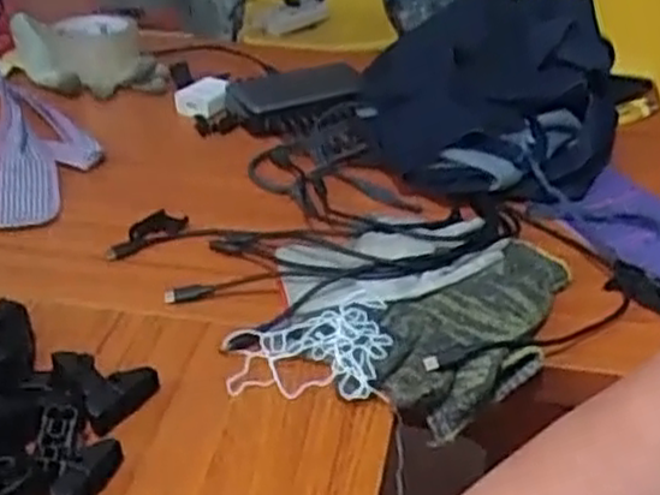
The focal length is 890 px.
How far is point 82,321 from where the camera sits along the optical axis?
22.60 inches

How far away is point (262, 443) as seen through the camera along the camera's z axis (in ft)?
1.616

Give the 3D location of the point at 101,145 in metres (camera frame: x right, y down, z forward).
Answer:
(-0.192, -0.086, 0.755)

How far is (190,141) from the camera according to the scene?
31.41 inches

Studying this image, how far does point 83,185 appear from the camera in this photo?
28.44 inches

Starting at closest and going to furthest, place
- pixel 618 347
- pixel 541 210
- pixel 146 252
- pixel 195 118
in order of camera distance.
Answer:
pixel 618 347 < pixel 146 252 < pixel 541 210 < pixel 195 118

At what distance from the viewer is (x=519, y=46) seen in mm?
871

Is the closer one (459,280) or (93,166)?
(459,280)

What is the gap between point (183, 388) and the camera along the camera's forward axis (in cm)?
53.0

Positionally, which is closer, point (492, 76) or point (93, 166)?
point (93, 166)

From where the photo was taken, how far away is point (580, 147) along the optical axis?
2.462 feet

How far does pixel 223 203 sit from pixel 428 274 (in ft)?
0.614

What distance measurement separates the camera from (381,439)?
49.6 centimetres

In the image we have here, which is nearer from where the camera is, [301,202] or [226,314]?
[226,314]

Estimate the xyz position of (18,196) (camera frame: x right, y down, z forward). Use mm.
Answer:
(-237, -39, 684)

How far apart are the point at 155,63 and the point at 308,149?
23.0 cm

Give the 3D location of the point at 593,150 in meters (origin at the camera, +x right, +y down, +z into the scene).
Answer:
(0.224, -0.082, 0.759)

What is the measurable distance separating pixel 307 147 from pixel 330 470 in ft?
1.183

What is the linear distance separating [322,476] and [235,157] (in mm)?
364

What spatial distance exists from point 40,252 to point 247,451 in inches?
9.90

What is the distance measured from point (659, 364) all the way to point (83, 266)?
1.310 ft

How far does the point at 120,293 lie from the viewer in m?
0.596

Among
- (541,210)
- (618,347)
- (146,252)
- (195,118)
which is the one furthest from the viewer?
(195,118)
